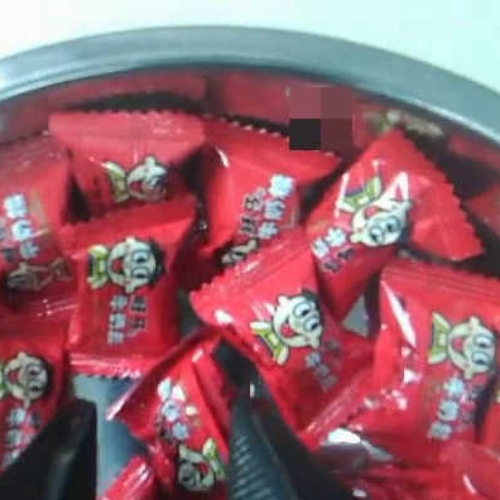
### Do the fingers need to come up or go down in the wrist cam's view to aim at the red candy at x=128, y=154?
up

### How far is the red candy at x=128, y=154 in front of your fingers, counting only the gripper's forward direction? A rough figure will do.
1 in

